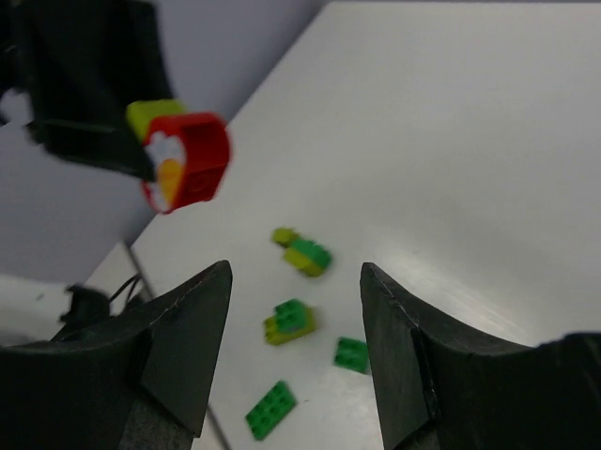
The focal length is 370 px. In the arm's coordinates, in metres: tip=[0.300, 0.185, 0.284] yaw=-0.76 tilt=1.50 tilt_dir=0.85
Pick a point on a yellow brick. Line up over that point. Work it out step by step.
Yellow brick: at (141, 112)
Spot straight below the gripper: (461, 384)
Offset right in the image ≈ -0.082 m
Offset up in the image ≈ 0.105 m
Image right, in the arm's axes = (cos(yaw), sin(yaw)) = (cos(-0.76), sin(-0.76)) = (0.725, -0.689)
Image up, in the arm's axes = (-sin(yaw), cos(yaw)) = (0.689, 0.725)
Move = offset right × image right + offset up × image up = -0.082 × (0.725, -0.689) + 0.105 × (0.689, 0.725) = (0.013, 0.133) m
New position = tip + move = (0.300, 0.185) + (0.013, 0.133) = (0.313, 0.318) m
Distance to move = √(0.013² + 0.133²) = 0.134 m
Already lined up (within 0.02 m)? 0.134 ≥ 0.02, so no
